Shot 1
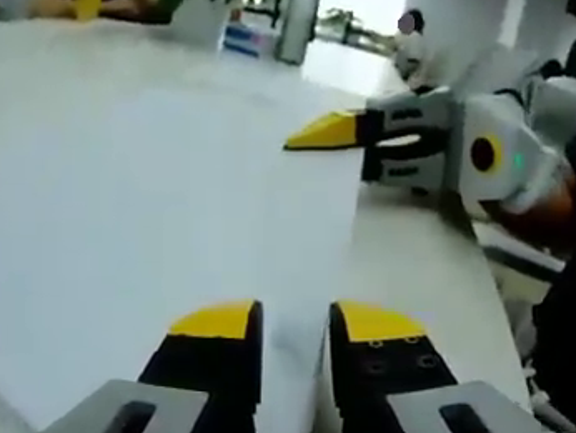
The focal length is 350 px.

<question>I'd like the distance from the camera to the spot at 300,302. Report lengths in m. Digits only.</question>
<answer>0.150</answer>
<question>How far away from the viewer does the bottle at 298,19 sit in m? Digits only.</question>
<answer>0.708</answer>
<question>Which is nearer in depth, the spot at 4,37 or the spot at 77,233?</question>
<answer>spot at 77,233</answer>
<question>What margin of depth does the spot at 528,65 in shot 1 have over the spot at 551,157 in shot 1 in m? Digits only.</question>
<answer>0.694</answer>
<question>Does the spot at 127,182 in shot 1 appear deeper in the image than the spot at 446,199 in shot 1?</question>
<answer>no</answer>
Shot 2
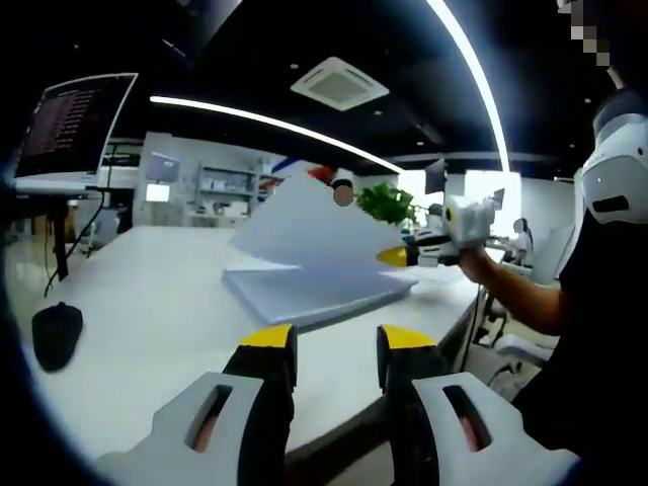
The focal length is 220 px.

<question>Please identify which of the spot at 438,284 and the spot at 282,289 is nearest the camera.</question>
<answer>spot at 282,289</answer>
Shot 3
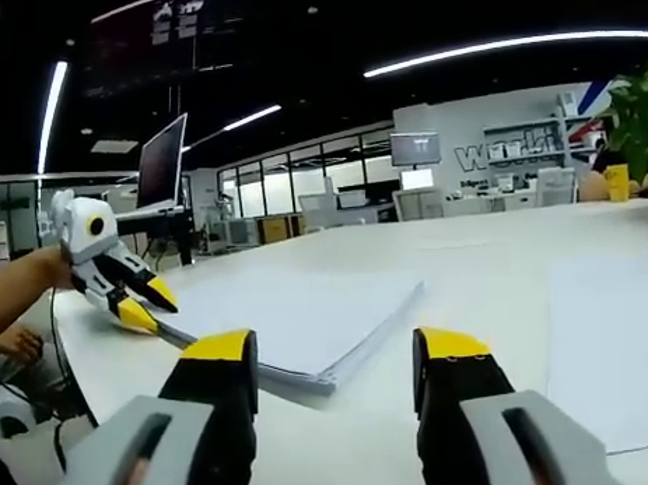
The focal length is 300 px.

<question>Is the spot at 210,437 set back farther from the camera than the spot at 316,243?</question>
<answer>no</answer>
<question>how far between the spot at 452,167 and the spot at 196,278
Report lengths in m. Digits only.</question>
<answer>5.227</answer>
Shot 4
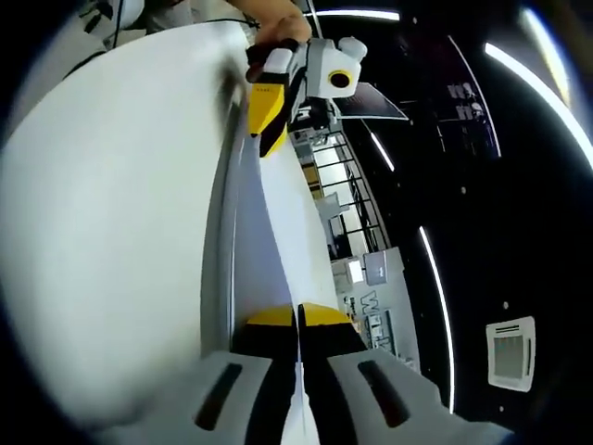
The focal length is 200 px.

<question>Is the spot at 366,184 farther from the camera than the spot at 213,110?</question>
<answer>yes</answer>
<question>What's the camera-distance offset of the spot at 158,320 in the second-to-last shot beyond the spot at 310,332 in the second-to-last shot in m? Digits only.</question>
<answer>0.050</answer>
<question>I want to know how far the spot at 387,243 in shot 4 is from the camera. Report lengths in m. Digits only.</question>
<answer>5.119</answer>
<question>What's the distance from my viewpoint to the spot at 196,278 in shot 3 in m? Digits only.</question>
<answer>0.570</answer>
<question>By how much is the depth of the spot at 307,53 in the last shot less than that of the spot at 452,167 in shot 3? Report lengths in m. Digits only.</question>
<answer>4.709</answer>
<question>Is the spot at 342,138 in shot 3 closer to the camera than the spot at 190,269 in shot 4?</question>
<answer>no</answer>
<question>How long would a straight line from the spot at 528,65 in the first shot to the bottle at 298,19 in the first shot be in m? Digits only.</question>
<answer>0.809</answer>
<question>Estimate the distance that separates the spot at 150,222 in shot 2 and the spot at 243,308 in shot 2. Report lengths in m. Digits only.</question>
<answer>2.833</answer>
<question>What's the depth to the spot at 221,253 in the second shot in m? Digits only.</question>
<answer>0.531</answer>
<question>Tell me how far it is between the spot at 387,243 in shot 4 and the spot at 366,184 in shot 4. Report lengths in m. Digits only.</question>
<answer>1.850</answer>
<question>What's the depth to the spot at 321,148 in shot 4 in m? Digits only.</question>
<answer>6.184</answer>
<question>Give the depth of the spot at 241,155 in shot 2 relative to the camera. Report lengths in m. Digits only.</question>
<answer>4.942</answer>
